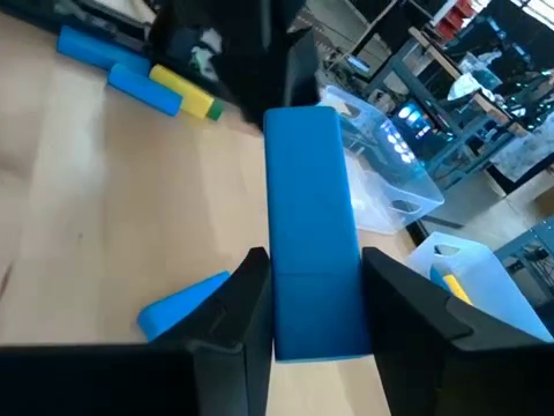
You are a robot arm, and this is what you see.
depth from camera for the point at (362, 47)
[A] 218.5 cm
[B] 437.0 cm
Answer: [B] 437.0 cm
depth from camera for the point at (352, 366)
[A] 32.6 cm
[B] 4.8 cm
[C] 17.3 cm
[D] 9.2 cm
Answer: [A] 32.6 cm
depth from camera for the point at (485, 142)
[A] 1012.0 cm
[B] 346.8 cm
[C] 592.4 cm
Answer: [B] 346.8 cm
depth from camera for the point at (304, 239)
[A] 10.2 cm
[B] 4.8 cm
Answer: [A] 10.2 cm
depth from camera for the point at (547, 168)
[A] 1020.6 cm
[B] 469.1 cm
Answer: [B] 469.1 cm
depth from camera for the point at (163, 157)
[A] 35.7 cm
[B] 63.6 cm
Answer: [A] 35.7 cm
